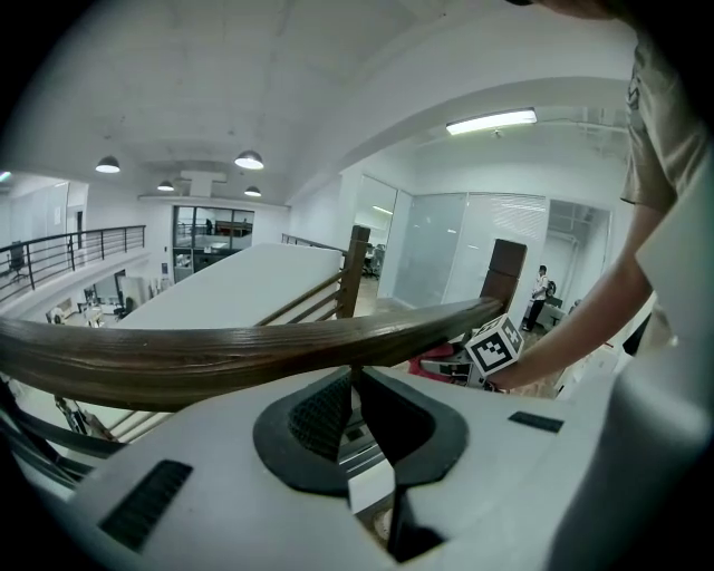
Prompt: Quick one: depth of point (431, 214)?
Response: 317.5 cm

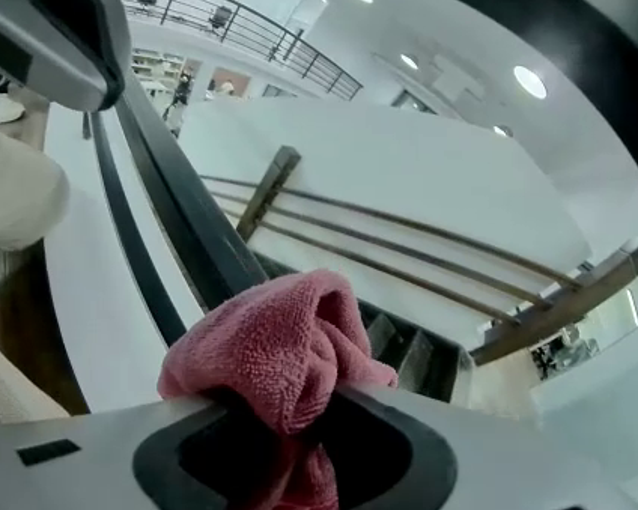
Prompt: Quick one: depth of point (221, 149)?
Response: 247.8 cm

